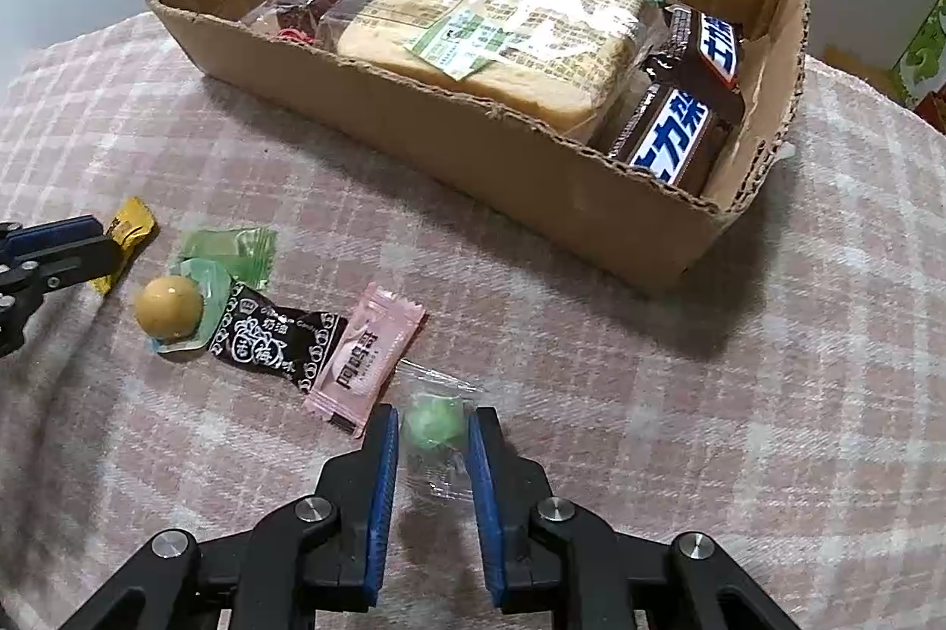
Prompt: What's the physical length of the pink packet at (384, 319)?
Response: 47 millimeters

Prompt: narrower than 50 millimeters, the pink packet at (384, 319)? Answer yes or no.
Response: yes

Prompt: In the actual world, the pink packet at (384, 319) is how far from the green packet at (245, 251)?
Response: 64 millimeters

